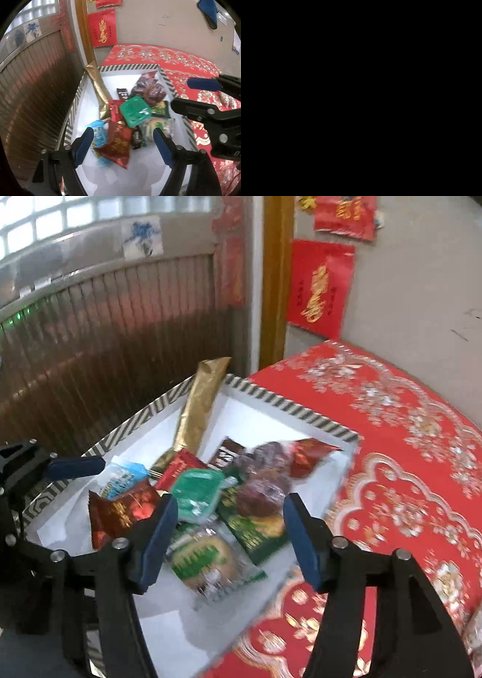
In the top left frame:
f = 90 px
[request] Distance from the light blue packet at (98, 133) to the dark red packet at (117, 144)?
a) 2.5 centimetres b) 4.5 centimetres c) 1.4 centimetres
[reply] b
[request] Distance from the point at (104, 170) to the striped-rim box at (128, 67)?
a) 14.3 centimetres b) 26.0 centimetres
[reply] b
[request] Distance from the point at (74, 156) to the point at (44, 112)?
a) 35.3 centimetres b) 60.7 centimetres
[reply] a
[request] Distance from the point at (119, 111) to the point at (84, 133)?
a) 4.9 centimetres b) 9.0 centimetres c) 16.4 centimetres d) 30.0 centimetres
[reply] b
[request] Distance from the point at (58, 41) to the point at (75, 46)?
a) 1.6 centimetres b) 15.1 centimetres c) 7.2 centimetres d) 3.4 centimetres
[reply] b
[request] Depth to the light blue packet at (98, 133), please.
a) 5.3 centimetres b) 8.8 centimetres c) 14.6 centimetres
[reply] c
